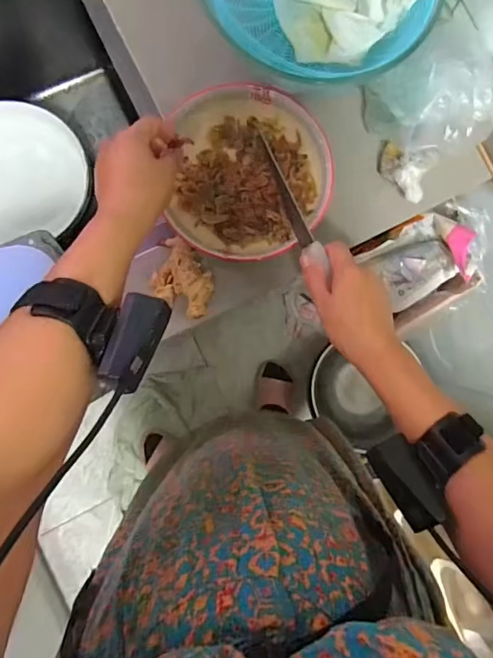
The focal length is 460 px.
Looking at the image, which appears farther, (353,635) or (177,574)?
(177,574)

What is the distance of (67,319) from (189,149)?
0.951 ft

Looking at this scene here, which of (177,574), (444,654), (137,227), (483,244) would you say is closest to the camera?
(444,654)

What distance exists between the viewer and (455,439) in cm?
37.2

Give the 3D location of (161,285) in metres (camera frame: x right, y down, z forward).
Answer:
(-0.096, -0.052, 0.528)

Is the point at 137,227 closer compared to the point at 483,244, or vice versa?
the point at 137,227

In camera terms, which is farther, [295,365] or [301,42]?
[295,365]

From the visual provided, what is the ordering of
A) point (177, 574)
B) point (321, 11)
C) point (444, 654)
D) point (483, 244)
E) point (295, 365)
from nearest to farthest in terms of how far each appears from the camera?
point (444, 654), point (177, 574), point (321, 11), point (483, 244), point (295, 365)

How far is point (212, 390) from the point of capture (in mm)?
1330

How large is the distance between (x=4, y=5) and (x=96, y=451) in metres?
1.033

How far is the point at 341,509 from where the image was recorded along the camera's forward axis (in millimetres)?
447

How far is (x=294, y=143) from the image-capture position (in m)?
0.525

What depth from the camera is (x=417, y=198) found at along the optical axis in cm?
51.0

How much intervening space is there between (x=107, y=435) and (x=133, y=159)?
103.3 cm

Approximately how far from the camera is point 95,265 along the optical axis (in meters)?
0.357

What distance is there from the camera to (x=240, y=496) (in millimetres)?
424

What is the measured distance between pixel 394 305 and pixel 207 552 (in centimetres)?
42.1

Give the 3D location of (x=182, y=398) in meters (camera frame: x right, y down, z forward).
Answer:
(-0.175, 0.185, 1.319)

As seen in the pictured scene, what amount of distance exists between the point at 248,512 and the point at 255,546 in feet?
0.133

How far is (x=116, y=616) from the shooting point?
351 millimetres

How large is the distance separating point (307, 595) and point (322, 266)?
0.277 m

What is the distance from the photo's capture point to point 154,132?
431 millimetres

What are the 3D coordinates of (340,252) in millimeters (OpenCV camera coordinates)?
(97, -80, 453)
